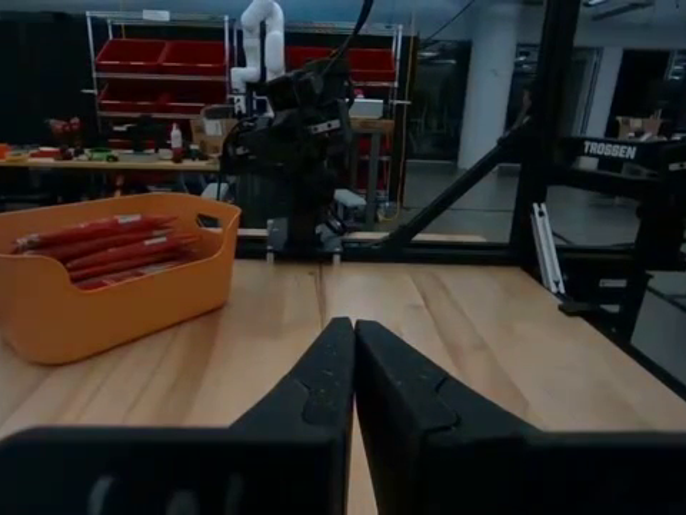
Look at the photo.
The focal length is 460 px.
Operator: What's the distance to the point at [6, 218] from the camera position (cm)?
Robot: ~48.8cm
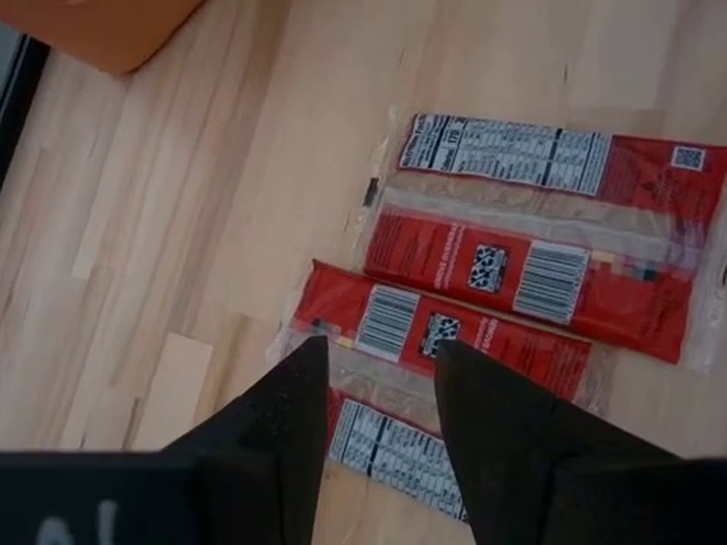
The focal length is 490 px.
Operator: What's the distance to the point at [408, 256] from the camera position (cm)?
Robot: ~28.4cm
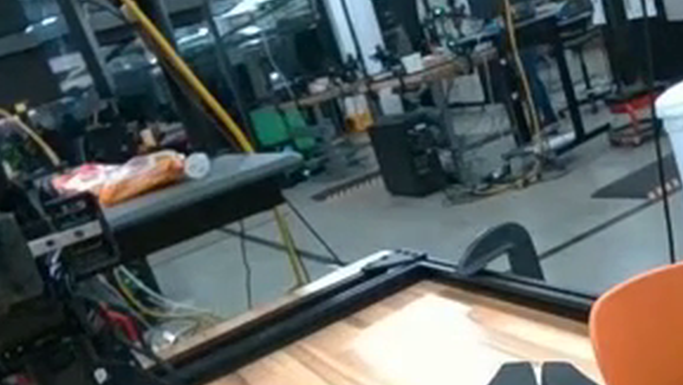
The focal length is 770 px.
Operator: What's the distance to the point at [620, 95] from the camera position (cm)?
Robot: ~474.4cm
